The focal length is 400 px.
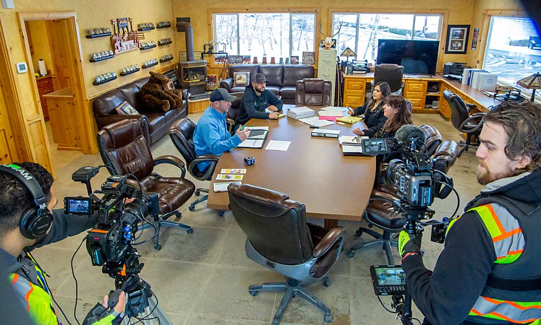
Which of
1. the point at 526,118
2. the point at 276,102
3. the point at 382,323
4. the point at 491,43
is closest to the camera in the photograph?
the point at 526,118

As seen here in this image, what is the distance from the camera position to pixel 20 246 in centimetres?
144

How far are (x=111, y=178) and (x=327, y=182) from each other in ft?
5.45

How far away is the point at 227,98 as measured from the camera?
3797 mm

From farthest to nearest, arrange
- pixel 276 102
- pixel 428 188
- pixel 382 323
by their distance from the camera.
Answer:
pixel 276 102, pixel 382 323, pixel 428 188

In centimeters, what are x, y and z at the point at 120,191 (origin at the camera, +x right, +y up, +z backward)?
(-68, -13, -179)

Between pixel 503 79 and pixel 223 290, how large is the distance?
6.19 metres

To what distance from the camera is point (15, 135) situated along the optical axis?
4445 millimetres

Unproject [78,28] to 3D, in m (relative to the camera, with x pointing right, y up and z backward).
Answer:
(-2.59, 1.81, -5.34)

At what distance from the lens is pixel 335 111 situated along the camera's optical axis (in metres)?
5.18

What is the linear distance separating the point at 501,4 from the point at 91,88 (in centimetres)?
645

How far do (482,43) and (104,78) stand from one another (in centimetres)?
658

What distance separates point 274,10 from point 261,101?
402 centimetres

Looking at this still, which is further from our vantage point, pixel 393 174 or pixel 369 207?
pixel 369 207

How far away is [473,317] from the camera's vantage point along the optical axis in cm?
137

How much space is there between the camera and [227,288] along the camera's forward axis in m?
2.96

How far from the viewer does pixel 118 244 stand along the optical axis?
1.65 metres

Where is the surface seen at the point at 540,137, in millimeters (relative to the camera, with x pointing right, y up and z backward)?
(842, 79, -1234)

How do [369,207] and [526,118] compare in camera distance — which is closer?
[526,118]

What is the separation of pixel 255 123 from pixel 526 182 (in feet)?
11.9

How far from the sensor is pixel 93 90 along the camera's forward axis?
18.7 feet

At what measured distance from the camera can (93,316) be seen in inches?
58.4

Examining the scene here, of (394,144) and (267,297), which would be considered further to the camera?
(267,297)
